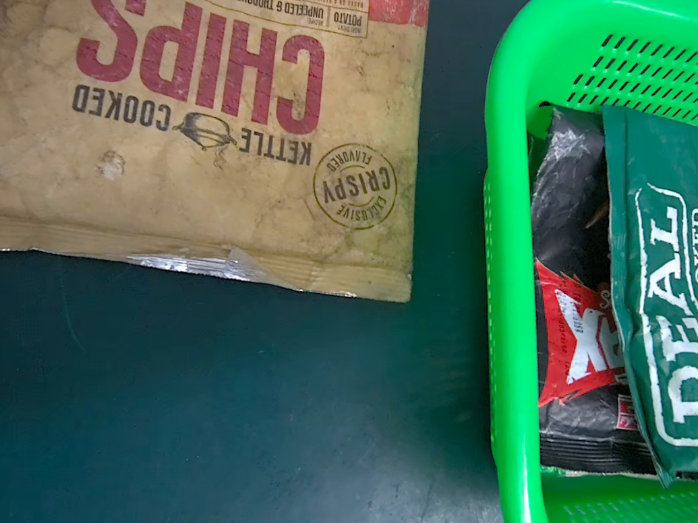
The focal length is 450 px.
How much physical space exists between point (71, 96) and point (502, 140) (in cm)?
19.4

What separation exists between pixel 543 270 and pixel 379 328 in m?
0.092

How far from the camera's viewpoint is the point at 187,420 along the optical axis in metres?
0.227

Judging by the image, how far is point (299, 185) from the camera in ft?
0.796

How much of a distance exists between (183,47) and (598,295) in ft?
0.801

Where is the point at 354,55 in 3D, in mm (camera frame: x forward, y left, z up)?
(260, -6, 104)

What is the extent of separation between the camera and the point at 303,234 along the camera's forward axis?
0.237 meters

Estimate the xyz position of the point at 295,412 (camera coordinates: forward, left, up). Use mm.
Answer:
(232, 26, -73)

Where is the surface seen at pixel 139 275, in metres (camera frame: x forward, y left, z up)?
(0.238, 0.098, -0.008)

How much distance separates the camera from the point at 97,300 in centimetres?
23.4

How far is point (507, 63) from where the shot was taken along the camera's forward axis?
179mm

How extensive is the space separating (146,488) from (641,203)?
0.912 ft

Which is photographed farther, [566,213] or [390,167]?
[390,167]

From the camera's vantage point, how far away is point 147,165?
0.233 metres

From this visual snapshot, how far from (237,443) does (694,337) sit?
0.794 feet

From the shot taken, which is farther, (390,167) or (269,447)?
(390,167)

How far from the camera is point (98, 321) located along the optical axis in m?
0.232

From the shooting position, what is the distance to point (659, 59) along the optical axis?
0.206 metres

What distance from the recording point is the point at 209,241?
0.231 meters

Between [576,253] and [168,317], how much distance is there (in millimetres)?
212
